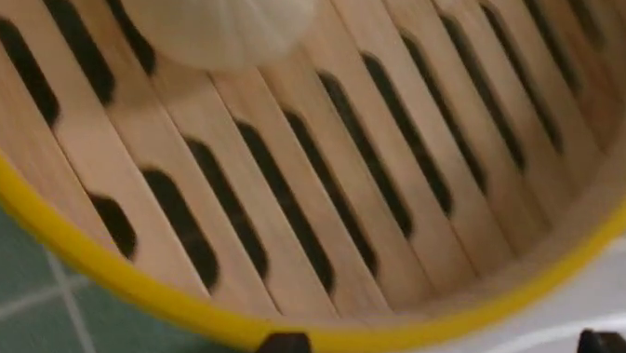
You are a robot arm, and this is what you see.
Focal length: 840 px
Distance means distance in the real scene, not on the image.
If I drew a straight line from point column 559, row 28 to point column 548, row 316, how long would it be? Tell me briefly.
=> approx 9.1 centimeters
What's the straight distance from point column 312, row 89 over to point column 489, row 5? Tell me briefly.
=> About 6.3 centimeters.
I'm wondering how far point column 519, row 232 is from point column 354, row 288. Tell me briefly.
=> Roughly 5.3 centimeters in a straight line.
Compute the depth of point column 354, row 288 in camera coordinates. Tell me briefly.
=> Estimated at 24.1 centimeters.
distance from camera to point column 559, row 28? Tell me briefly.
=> I'd estimate 25.7 centimeters.
